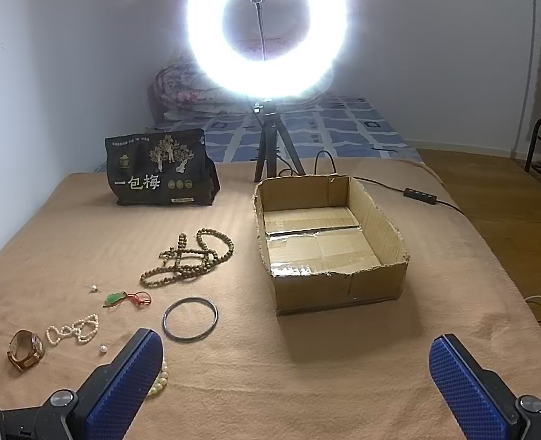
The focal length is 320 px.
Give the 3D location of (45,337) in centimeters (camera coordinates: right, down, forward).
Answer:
(-32.0, 15.7, 35.1)

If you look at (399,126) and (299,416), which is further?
(399,126)

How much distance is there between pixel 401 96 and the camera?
171.2 cm

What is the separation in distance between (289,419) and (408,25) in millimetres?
1932

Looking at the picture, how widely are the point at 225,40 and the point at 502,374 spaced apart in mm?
660

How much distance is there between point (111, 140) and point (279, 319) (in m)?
0.511

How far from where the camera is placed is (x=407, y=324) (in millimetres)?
347

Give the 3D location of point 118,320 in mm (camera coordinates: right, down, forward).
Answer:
(-204, 129, 381)

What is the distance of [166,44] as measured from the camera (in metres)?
1.408

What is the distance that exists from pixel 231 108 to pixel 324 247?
102.5 cm

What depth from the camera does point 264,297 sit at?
1.337 ft

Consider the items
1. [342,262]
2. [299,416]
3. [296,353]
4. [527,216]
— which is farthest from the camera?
[527,216]

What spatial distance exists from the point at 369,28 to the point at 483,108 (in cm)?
90.1

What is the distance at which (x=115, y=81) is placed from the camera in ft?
3.343

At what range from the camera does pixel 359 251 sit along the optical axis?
46.8cm

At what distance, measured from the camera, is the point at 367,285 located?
35.5 cm

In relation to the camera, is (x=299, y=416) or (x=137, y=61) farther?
(x=137, y=61)

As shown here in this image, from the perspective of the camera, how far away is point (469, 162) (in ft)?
5.556

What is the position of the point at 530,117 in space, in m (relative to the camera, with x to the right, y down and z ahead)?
(1.769, -0.750, 1.613)

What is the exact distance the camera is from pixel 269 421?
0.863 ft

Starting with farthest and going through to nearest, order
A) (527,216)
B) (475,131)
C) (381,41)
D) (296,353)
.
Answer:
(475,131) > (381,41) > (527,216) > (296,353)

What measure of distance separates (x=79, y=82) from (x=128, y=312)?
31.92 inches

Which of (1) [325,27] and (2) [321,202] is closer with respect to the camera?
(1) [325,27]
